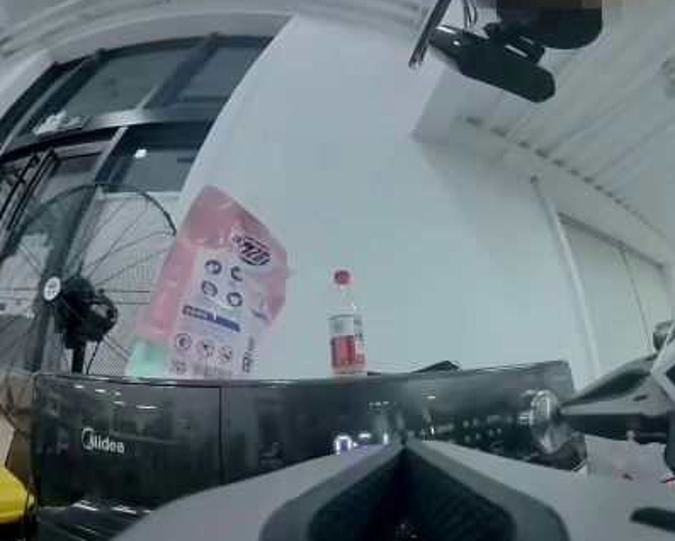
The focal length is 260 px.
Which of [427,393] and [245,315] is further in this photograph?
[245,315]

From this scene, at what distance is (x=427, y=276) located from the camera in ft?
3.795

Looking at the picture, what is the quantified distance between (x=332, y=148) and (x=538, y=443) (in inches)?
59.92

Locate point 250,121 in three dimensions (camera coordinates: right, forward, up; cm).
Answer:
(-51.6, 141.7, 85.0)

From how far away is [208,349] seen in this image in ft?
0.930

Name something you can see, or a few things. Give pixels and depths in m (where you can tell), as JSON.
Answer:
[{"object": "fan", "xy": [80, 305]}, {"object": "bottle", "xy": [347, 327], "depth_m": 0.459}, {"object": "pink detergent pouch", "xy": [216, 288], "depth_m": 0.319}, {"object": "dial", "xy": [539, 419], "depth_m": 0.165}]

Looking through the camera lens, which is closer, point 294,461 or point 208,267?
point 294,461

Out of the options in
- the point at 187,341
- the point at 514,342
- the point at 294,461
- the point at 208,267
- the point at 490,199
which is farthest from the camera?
the point at 490,199

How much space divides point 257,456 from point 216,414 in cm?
4.0

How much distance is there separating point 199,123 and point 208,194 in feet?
6.247

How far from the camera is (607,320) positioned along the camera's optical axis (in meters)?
1.479

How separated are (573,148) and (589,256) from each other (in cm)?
106.4

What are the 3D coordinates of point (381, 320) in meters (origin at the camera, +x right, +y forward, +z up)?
(0.178, 1.027, -0.206)

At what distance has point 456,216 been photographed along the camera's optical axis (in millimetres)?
1362

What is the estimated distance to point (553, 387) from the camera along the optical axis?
20.4cm

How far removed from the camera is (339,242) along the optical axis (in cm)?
115.5

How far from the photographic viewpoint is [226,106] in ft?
4.787

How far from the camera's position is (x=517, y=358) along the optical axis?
1.047 meters
